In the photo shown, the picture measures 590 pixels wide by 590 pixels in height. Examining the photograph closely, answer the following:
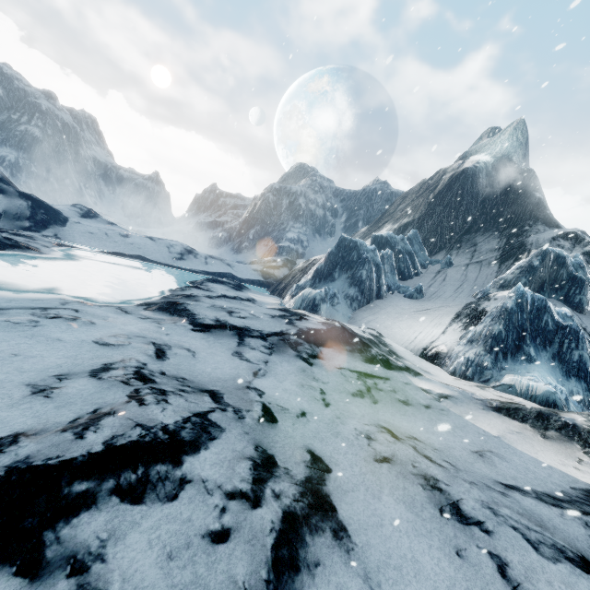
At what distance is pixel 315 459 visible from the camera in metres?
5.30

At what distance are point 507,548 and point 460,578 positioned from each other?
1114 mm

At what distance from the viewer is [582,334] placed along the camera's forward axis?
52.9ft

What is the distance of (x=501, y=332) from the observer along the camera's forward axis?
54.4 feet

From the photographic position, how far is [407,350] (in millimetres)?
18250

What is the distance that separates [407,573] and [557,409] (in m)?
11.5

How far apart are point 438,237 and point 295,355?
3308 centimetres

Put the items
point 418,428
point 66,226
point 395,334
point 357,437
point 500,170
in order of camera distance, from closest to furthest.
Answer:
point 357,437
point 418,428
point 395,334
point 66,226
point 500,170

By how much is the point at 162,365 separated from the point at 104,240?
35.0 m

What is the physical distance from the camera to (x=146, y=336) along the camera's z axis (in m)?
9.04

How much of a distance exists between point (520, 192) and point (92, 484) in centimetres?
4886

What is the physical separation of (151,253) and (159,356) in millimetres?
33953

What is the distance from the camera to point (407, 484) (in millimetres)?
5402

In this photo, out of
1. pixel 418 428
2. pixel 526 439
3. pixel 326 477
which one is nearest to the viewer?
pixel 326 477

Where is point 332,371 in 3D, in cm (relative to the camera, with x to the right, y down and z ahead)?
(128, 261, 1012)

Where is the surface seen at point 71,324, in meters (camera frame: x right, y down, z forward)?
(-6.25, 0.81, 8.24)

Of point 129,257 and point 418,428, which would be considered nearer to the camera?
point 418,428

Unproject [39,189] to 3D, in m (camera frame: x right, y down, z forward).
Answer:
(-53.77, -22.18, 62.00)

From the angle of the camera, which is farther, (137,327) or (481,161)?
(481,161)

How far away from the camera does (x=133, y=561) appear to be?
2.79 m

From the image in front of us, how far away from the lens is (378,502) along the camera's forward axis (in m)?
4.83

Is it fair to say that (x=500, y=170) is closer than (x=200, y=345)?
No

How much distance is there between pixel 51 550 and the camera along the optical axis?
271cm
